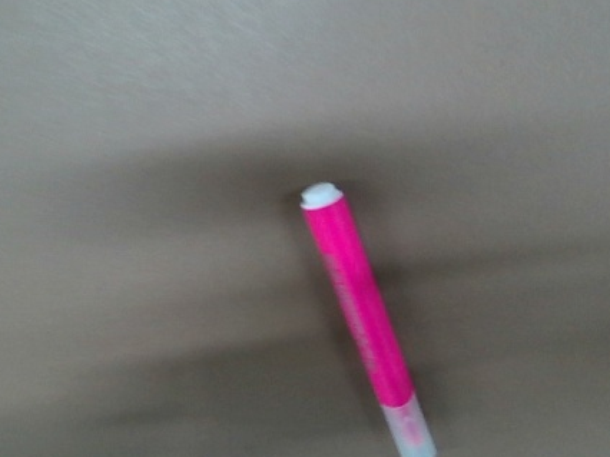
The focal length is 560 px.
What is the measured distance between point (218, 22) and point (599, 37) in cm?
13.8

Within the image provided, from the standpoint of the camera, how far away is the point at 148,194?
0.687 ft

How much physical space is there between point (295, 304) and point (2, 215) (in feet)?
0.385

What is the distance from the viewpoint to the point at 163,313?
8.71 inches

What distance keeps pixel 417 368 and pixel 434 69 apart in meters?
0.122

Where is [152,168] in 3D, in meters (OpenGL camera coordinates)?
(-0.057, 0.022, -0.207)

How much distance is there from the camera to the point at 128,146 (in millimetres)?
205

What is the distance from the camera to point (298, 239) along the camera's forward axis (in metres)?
0.219

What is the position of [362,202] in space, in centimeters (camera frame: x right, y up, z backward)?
(2.2, 1.0, -21.7)

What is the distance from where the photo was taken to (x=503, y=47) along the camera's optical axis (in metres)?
0.208

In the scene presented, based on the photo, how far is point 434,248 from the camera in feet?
0.736

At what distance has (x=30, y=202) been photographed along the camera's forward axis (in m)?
0.206

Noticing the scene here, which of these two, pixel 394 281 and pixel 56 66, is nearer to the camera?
pixel 56 66

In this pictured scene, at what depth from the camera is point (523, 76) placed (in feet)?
0.692

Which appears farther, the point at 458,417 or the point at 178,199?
the point at 458,417

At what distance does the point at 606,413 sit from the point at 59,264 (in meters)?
0.248

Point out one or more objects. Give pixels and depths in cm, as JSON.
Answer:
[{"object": "pink marker", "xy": [367, 321], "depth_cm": 21.9}]
